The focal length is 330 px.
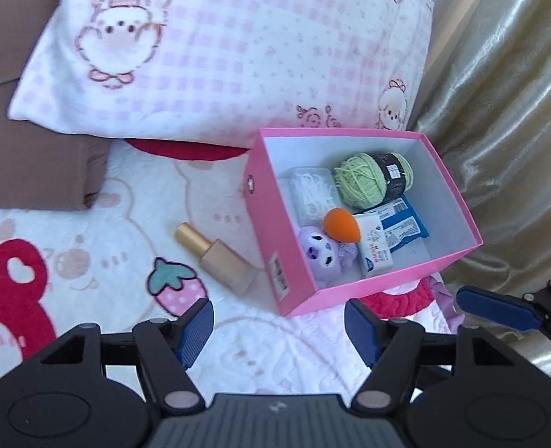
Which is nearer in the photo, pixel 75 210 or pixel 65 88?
pixel 65 88

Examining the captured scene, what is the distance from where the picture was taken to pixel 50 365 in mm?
61

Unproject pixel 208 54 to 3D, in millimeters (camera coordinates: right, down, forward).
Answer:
(-81, -207, 356)

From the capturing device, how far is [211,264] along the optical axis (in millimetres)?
368

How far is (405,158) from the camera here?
516 millimetres

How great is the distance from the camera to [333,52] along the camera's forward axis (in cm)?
43.8

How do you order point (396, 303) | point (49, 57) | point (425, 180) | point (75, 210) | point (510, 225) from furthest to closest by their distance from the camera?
point (510, 225) → point (425, 180) → point (396, 303) → point (75, 210) → point (49, 57)

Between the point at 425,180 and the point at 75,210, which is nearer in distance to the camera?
the point at 75,210

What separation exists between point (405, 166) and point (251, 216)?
0.244 meters

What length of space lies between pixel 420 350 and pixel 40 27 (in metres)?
0.456

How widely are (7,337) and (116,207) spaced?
21.8 centimetres

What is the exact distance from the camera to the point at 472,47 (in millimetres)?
530

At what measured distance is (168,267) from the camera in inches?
14.53

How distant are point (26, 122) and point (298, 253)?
348 millimetres

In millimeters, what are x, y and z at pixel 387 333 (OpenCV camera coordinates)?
(36, 35, 96)

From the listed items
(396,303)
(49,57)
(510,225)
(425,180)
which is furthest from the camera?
(510,225)

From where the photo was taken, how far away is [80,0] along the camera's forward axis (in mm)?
239

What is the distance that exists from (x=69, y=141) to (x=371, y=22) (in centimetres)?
46.8

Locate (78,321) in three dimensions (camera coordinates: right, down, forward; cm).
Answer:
(-21.9, 10.8, 30.4)

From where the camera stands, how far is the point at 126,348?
8.2 cm

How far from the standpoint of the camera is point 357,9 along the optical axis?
1.361 feet

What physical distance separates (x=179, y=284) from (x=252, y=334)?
0.102m

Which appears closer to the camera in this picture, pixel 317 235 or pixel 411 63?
pixel 317 235
